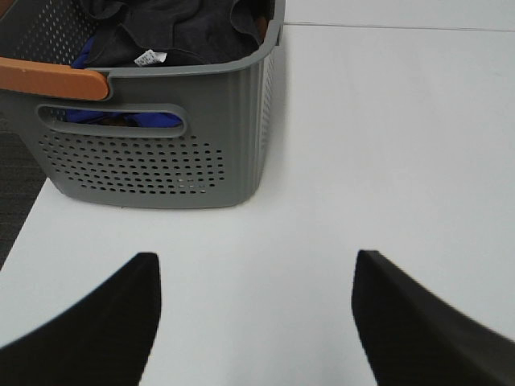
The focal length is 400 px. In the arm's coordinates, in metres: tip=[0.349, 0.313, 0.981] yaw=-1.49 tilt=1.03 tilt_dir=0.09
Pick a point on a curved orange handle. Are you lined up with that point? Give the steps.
Curved orange handle: at (52, 80)
Going straight down, the gripper lands: below the picture
Gap right in the picture ≈ -0.148 m
Gap up in the picture ≈ 0.185 m
Picture right, in the arm's axes = (cos(yaw), sin(yaw)) = (cos(-1.49), sin(-1.49)) = (0.081, -0.997)
Picture up, in the arm's axes = (-sin(yaw), cos(yaw)) = (0.997, 0.081)
Move = gap right × picture right + gap up × picture up = -0.148 × (0.081, -0.997) + 0.185 × (0.997, 0.081) = (0.172, 0.163) m
Target = tip + move = (0.349, 0.313) + (0.172, 0.163) = (0.521, 0.476) m
Length of the move = √(0.172² + 0.163²) = 0.237 m
Lined up (within 0.02 m)? 0.237 ≥ 0.02, so no
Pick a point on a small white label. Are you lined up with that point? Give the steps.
Small white label: at (149, 57)
Going straight down, the gripper lands: below the picture
Gap right in the picture ≈ -0.123 m
Gap up in the picture ≈ 0.346 m
Picture right, in the arm's axes = (cos(yaw), sin(yaw)) = (cos(-1.49), sin(-1.49)) = (0.081, -0.997)
Picture up, in the arm's axes = (-sin(yaw), cos(yaw)) = (0.997, 0.081)
Move = gap right × picture right + gap up × picture up = -0.123 × (0.081, -0.997) + 0.346 × (0.997, 0.081) = (0.335, 0.151) m
Target = tip + move = (0.349, 0.313) + (0.335, 0.151) = (0.684, 0.464) m
Length of the move = √(0.335² + 0.151²) = 0.367 m
Lined up (within 0.02 m)? 0.367 ≥ 0.02, so no
